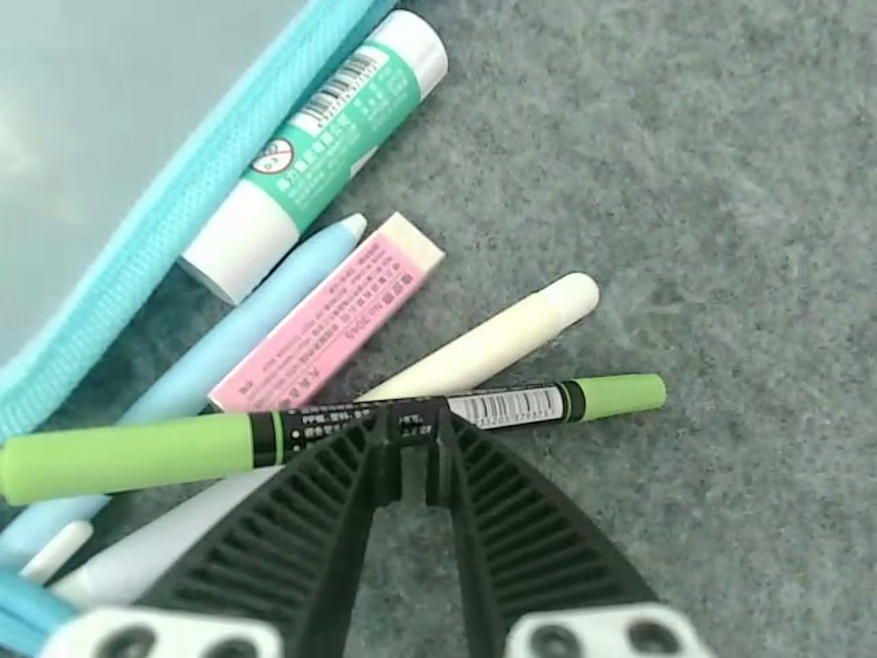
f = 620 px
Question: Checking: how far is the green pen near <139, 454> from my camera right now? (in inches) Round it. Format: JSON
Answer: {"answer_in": 4}

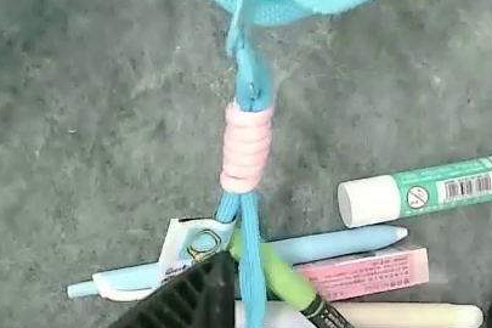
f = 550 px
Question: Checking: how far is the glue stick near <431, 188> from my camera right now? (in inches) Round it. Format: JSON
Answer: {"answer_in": 9}

